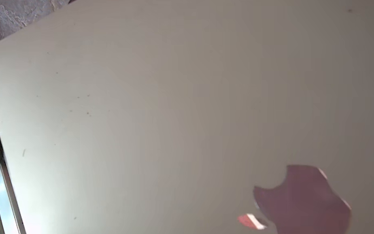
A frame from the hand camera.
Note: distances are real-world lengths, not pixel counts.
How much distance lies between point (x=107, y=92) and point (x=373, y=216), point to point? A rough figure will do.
110 mm
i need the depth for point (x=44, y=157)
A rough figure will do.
117 mm
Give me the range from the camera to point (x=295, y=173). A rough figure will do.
116 mm
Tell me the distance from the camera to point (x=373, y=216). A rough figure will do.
111 mm
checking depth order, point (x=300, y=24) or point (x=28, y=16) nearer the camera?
Point (x=300, y=24)
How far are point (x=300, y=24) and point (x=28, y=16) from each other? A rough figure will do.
288 mm
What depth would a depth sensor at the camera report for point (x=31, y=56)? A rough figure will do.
135 mm
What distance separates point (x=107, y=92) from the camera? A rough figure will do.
128 mm
